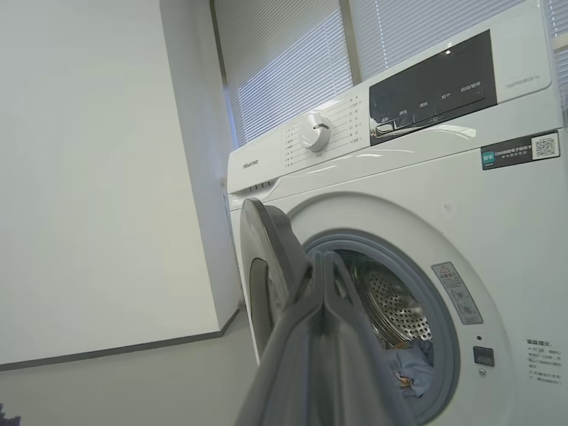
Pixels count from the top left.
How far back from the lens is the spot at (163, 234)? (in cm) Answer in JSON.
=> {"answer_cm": 149.9}
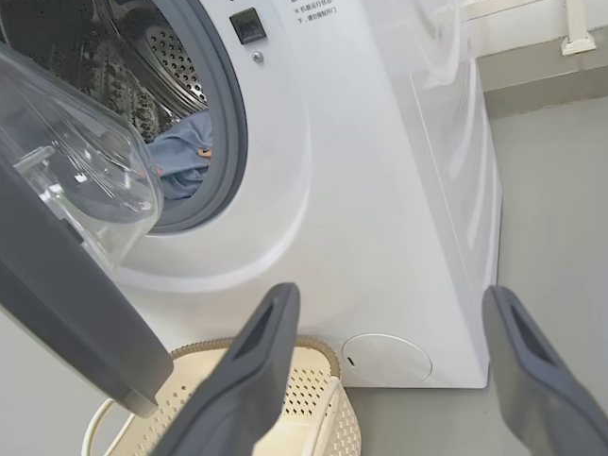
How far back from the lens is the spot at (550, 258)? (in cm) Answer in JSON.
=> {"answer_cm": 62.2}
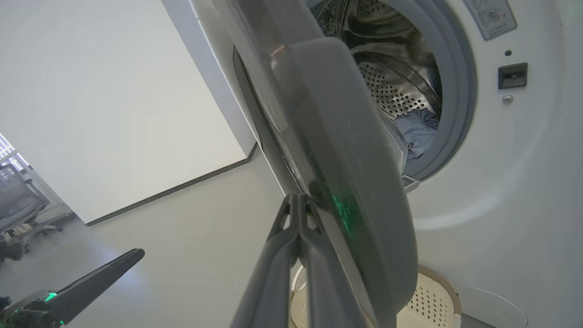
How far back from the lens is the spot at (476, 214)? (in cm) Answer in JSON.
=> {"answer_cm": 27.7}
